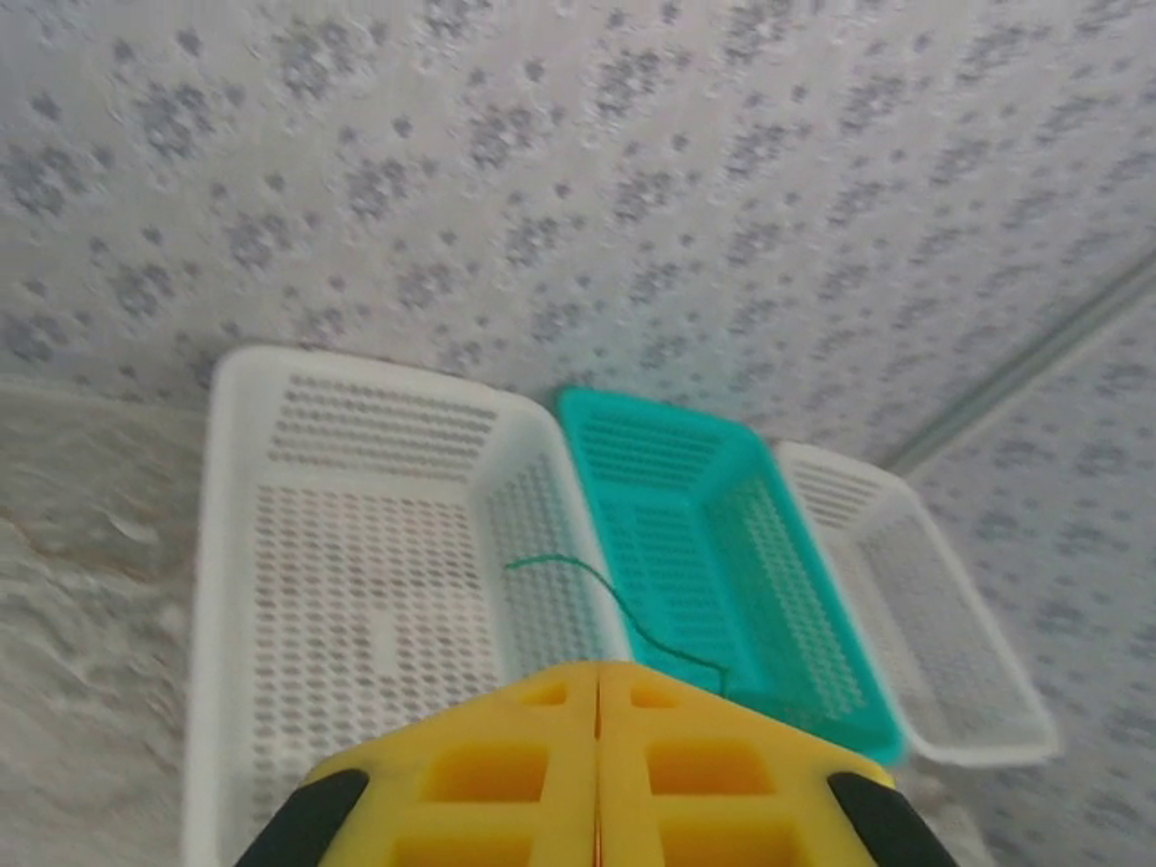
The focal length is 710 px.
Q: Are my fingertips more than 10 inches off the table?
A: yes
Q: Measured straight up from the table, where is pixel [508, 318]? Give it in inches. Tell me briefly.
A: It's 6.1 inches up.
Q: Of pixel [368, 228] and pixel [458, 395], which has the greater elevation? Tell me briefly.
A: Pixel [368, 228] is higher.
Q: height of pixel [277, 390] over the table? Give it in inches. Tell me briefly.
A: It's 3.2 inches up.
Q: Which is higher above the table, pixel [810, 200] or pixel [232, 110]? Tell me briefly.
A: It's pixel [810, 200].
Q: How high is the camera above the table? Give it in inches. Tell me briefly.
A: The camera is at 18.7 inches.
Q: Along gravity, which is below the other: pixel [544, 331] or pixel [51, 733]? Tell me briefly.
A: It's pixel [51, 733].
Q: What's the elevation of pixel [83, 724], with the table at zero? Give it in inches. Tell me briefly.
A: Its height is 0.0 inches.
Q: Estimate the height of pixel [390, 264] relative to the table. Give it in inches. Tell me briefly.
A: It's 6.8 inches up.
